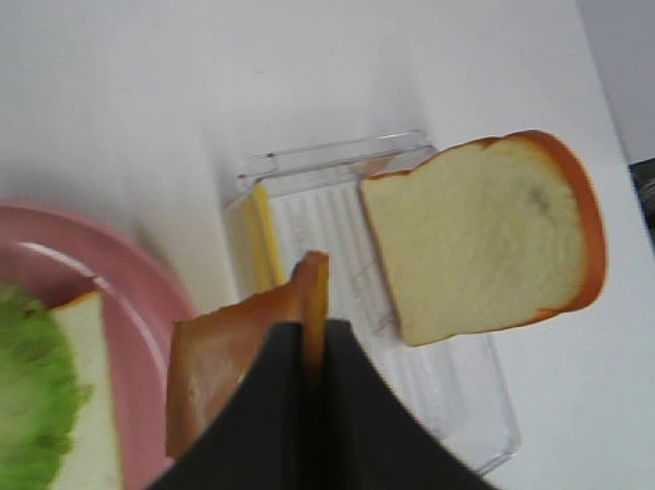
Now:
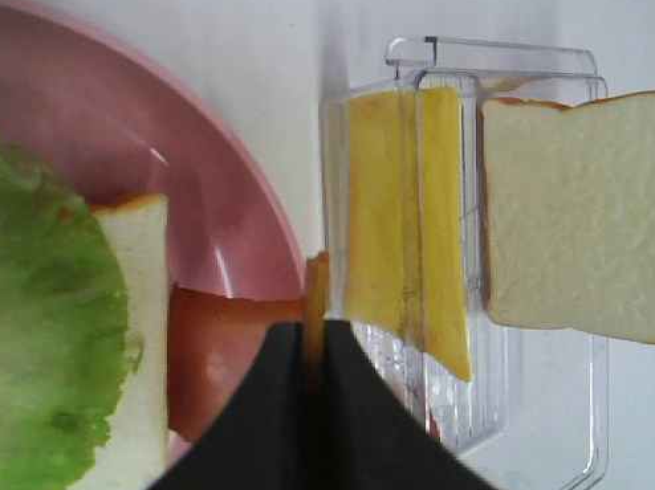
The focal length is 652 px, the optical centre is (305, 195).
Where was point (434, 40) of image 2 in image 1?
[272, 155]
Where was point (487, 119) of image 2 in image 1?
[366, 194]
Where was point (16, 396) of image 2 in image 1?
[14, 427]
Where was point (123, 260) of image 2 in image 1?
[73, 336]
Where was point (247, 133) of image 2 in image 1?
[163, 242]
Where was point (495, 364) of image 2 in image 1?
[429, 381]
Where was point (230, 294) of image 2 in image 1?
[162, 351]
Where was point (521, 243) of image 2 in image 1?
[408, 278]
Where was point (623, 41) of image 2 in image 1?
[493, 105]
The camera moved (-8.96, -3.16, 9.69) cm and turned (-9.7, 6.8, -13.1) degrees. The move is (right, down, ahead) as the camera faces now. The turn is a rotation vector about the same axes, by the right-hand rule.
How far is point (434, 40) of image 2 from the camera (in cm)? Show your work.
Same point in image 1: (272, 155)
Lens distortion: small
Corrected for the turn = (272, 155) rotated by (9.7, -6.8, 13.1) degrees = (215, 26)
Disparity in x = 215 − 434 = -219 px
Pixels from centre = 215 − 305 = -90 px
Depth = (focal length × move right − pixels from centre × move ahead) / disparity = (652 × (-8.96) − (-90) × 9.69) / (-219) = (-5841.92 − (-872.1)) / (-219) = -4969.82 / (-219) = 22.7 cm
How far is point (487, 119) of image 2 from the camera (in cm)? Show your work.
Same point in image 1: (366, 194)
Lens distortion: small
Corrected for the turn = (366, 194) rotated by (9.7, -6.8, 13.1) degrees = (301, 89)
Disparity in x = 301 − 487 = -186 px
Pixels from centre = 301 − 305 = -4 px
Depth = (focal length × move right − pixels from centre × move ahead) / disparity = (652 × (-8.96) − (-4) × 9.69) / (-186) = (-5841.92 − (-38.76)) / (-186) = -5803.16 / (-186) = 31.2 cm
